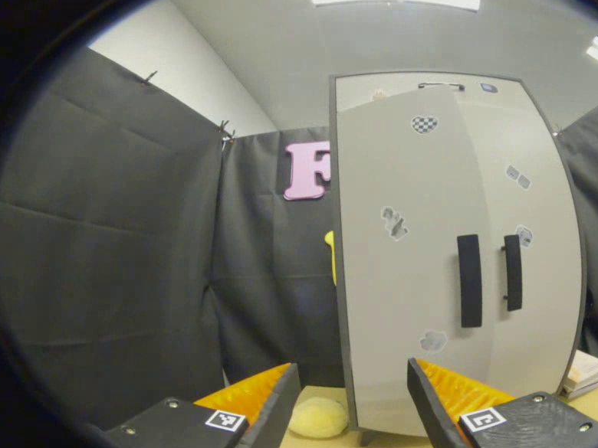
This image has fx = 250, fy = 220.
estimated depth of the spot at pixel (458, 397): 2.5 in
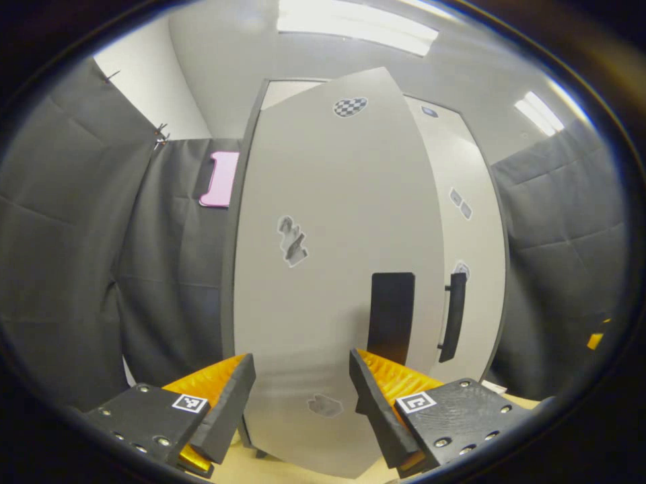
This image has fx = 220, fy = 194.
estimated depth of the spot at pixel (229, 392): 2.9 in
